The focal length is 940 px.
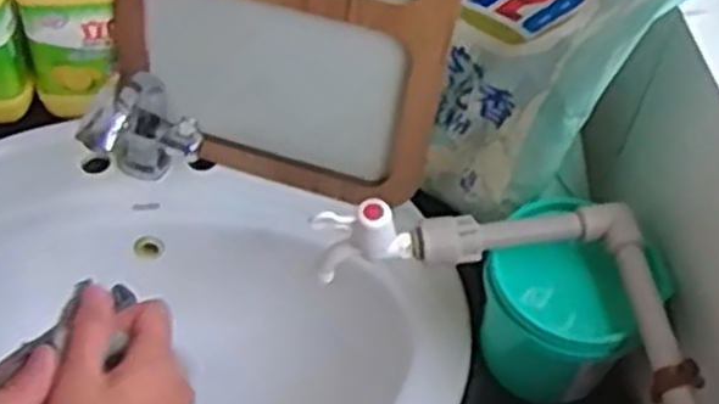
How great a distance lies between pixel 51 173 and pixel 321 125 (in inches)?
10.49

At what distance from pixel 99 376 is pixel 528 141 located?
0.421m

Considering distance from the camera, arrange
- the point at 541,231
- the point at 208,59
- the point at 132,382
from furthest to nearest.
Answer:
the point at 208,59, the point at 541,231, the point at 132,382

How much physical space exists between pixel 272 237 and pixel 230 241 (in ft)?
0.131

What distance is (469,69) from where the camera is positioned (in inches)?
32.56

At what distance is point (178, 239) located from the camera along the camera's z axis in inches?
34.89

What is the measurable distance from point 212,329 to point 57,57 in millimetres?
299

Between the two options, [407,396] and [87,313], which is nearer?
[87,313]

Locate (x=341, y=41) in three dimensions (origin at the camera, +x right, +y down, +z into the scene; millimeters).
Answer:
(-15, -134, 783)

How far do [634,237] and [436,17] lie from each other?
0.224m

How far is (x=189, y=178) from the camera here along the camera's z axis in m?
0.893

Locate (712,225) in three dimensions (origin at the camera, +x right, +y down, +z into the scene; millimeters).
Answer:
(248, 16, 683)

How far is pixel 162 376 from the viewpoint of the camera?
18.67 inches

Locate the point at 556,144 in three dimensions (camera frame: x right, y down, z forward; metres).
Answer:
(0.148, -0.044, 0.722)

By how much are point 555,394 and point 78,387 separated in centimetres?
44.2

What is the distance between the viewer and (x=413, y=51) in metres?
0.765

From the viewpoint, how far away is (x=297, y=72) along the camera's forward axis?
82.8 centimetres

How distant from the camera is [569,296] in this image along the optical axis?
29.74 inches

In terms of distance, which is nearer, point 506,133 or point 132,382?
point 132,382

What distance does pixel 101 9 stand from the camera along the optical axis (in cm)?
83.8

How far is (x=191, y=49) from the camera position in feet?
2.774

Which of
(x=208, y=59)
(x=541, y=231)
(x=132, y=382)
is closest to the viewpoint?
(x=132, y=382)

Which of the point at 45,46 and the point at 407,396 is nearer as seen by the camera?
the point at 407,396
